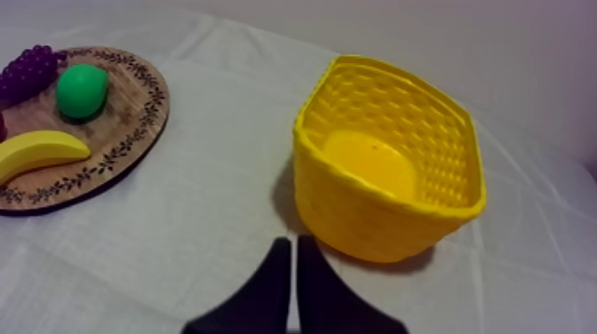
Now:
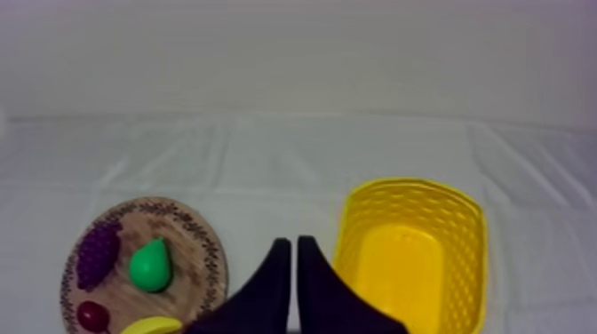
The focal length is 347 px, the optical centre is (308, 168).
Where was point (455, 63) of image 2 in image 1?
[444, 31]
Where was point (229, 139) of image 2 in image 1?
[208, 33]
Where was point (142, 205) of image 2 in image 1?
[98, 52]
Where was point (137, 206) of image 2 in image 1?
[92, 52]
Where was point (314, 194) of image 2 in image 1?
[284, 91]
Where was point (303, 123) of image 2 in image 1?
[285, 44]
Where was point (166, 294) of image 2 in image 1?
[85, 127]
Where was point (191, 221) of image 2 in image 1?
[145, 72]
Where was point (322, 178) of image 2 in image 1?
[295, 82]
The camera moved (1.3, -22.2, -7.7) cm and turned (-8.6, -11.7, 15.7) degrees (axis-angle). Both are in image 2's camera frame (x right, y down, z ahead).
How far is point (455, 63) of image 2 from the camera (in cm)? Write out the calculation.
Match in image 1: (444, 31)
Lens distortion: too large to triangulate
Depth by eye ≈ 54.0 cm
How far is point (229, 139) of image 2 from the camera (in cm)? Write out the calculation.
Match in image 1: (208, 33)
Lens distortion: too large to triangulate
Depth by eye ≈ 62.1 cm
